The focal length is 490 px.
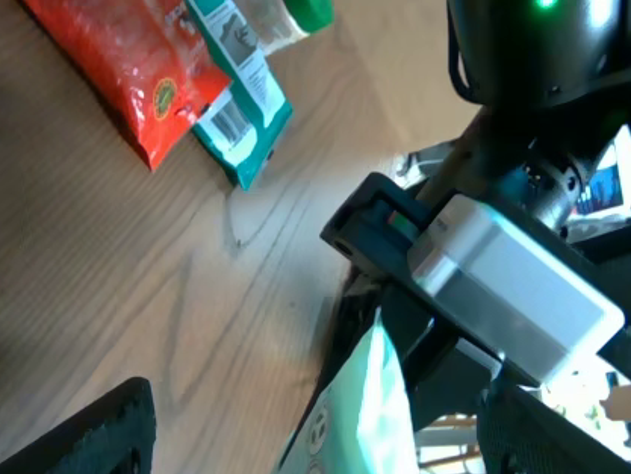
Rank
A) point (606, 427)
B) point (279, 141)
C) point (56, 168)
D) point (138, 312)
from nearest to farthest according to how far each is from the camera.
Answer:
1. point (56, 168)
2. point (138, 312)
3. point (279, 141)
4. point (606, 427)

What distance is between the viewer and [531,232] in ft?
0.491

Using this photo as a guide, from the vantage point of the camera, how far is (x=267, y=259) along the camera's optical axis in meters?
0.442

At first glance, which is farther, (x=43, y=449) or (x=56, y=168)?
(x=56, y=168)

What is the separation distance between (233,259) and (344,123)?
0.374 metres

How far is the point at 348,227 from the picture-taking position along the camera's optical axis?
16.8cm

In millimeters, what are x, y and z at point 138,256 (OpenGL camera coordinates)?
(-113, -12, -312)

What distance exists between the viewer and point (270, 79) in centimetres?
46.9

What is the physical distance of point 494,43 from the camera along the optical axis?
0.527ft

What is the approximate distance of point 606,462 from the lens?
0.061 m

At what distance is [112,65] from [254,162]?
0.537 ft

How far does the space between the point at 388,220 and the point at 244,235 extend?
0.264m

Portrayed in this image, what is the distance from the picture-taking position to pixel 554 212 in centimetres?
18.9

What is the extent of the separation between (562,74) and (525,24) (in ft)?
0.084

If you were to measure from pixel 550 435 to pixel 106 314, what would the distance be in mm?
262

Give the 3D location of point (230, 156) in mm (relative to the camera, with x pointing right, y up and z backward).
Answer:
(-71, 67, -408)

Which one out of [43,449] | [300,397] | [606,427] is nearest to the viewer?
[43,449]

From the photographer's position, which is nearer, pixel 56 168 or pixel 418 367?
pixel 418 367

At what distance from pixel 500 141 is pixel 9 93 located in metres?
0.251

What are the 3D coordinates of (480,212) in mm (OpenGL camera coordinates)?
(50, 7, -149)

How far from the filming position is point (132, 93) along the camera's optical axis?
0.308 metres

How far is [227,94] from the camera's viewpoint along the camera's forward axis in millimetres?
414

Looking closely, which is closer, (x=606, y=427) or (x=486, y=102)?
(x=486, y=102)
